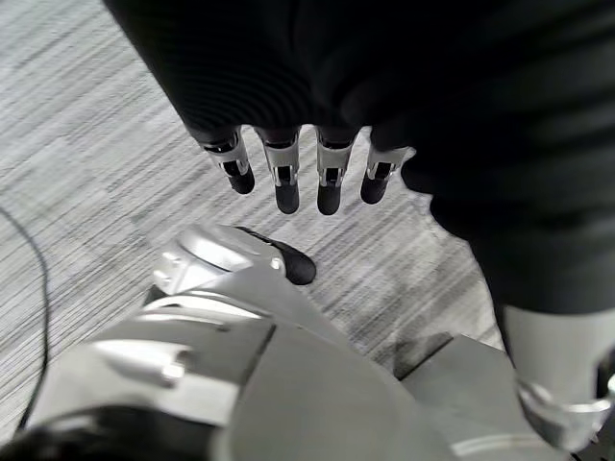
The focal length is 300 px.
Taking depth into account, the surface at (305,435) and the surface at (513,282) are eighty-three millimetres apart.
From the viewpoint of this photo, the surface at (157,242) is five hundred twenty-three millimetres away.
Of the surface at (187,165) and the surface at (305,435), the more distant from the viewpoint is the surface at (187,165).
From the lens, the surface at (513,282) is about seventy-five millimetres away.
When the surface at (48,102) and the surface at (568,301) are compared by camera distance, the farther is the surface at (48,102).
